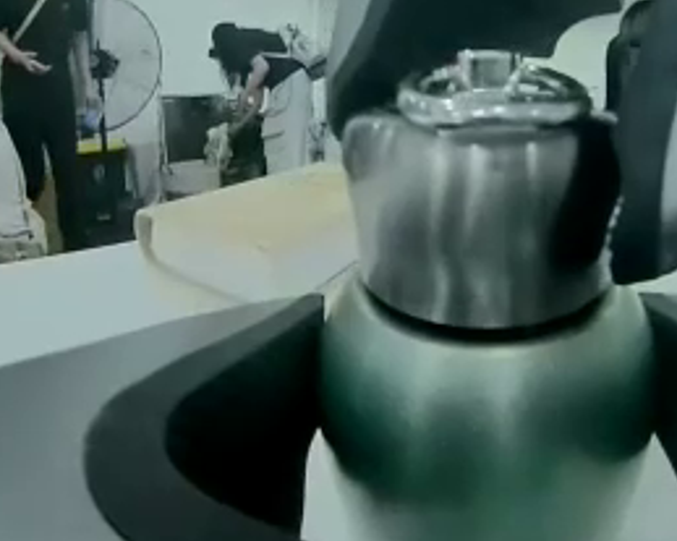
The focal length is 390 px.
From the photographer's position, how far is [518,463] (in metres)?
0.069

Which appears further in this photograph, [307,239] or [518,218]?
[307,239]

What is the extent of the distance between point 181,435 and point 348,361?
0.034 metres

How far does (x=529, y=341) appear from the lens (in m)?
0.067

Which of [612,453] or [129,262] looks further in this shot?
[129,262]

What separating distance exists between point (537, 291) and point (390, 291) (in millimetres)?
27

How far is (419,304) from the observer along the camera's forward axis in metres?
0.073

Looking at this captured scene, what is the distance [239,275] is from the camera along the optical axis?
26.4 cm

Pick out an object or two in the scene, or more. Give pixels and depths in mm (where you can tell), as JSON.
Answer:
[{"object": "travel cup", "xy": [479, 495]}, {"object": "steel lid", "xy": [474, 210], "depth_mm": 58}]

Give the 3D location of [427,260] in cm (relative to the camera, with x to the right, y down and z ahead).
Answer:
(1.5, -0.1, 6.7)

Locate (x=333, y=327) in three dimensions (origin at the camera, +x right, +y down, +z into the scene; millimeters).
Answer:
(-1, 12, 93)

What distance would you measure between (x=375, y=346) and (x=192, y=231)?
23.0 cm

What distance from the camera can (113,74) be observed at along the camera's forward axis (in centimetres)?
260.7

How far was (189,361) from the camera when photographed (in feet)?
0.262

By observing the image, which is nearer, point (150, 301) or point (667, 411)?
point (667, 411)

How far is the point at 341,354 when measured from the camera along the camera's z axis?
88 mm

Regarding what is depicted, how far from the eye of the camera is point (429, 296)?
7.0cm

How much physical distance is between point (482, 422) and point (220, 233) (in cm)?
23.5
